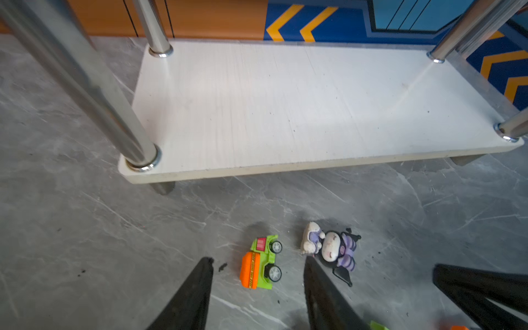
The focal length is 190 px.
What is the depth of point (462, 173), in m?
0.298
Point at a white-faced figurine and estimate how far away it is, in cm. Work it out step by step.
Location: (331, 251)
Edges: (300, 247), (353, 257)
Apparent size = √((353 - 300)² + (257 - 247)²) = 54 px
Physical size ≈ 5.4 cm
Distance = focal length × physical size / apparent size = 190 × 5.4 / 54 = 19.0 cm
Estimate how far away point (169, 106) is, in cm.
20.9
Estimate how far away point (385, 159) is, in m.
0.219
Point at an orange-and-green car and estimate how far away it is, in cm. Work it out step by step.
Location: (261, 262)
Edges: (242, 261), (274, 262)
Apparent size = √((274 - 242)² + (262 - 261)²) = 32 px
Physical size ≈ 3.2 cm
Distance = focal length × physical size / apparent size = 190 × 3.2 / 32 = 19.0 cm
